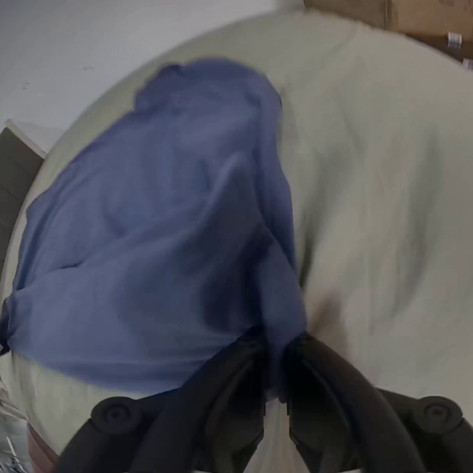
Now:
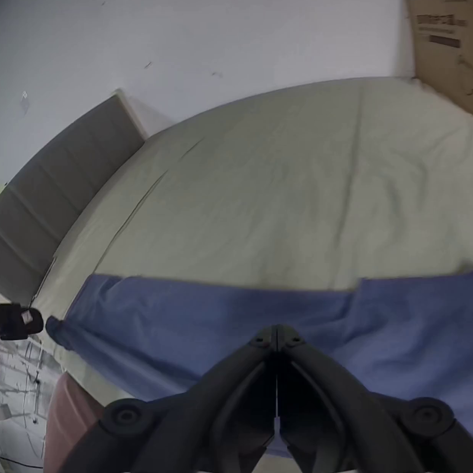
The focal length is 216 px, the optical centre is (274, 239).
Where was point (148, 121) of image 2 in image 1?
[43, 139]
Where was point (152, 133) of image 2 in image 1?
[48, 149]
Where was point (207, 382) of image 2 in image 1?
on the gripper
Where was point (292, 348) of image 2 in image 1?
on the gripper
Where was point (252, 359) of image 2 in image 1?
on the gripper
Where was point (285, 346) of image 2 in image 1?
on the gripper
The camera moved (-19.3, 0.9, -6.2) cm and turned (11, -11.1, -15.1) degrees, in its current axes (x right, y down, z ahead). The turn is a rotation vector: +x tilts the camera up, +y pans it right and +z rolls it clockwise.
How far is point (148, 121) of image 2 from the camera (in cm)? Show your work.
Match in image 1: (43, 139)
Lens distortion: too large to triangulate
Estimated depth ≈ 101.7 cm
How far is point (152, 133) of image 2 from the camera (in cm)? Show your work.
Match in image 1: (48, 149)
Lens distortion: too large to triangulate
Estimated depth ≈ 108.0 cm
